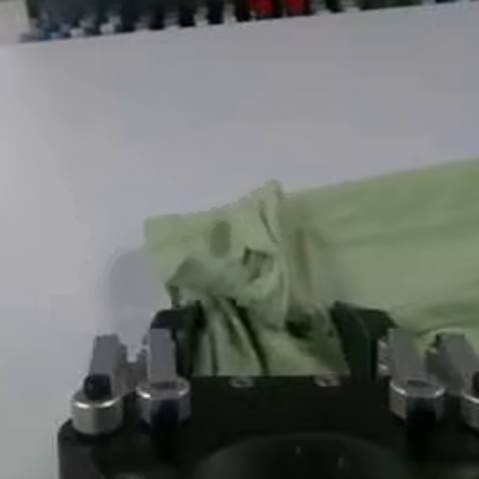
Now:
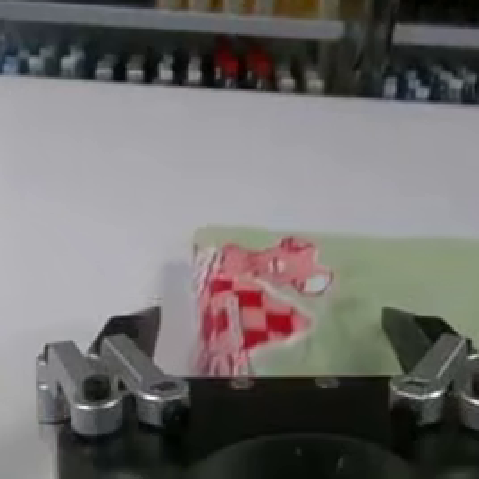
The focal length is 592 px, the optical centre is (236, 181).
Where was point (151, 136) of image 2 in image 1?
[180, 73]
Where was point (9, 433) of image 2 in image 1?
[80, 313]
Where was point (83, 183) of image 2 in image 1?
[122, 121]
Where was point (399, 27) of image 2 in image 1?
out of view
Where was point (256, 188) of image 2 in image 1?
[279, 103]
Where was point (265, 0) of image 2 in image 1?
out of view
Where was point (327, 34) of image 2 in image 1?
out of view
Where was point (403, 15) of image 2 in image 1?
out of view
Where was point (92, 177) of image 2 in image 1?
[130, 115]
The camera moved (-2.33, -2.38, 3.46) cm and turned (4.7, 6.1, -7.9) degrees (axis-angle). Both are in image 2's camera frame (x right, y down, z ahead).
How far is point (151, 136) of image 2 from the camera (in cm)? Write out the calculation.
In image 1: (180, 73)
Lens distortion: small
With the camera's turn undone = (180, 73) rotated by (-4.7, -6.1, 7.9) degrees = (129, 110)
Disparity in y = 110 - 136 = -26 px
Pixels from centre = 110 - 181 = -71 px
Depth = (focal length · move down - pixels from centre · move ahead) / disparity = (592 · (-2.38) - (-71) · 3.46) / (-26) = (-1408.96 - (-245.66)) / (-26) = -1163.3 / (-26) = 44.7 cm
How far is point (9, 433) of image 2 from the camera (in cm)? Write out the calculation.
In image 1: (80, 313)
Lens distortion: small
With the camera's turn undone = (80, 313) rotated by (-4.7, -6.1, 7.9) degrees = (-15, 342)
Disparity in y = 342 - 433 = -91 px
Pixels from centre = 342 - 181 = 161 px
Depth = (focal length · move down - pixels from centre · move ahead) / disparity = (592 · (-2.38) - 161 · 3.46) / (-91) = (-1408.96 - 557.06) / (-91) = -1966.02 / (-91) = 21.6 cm
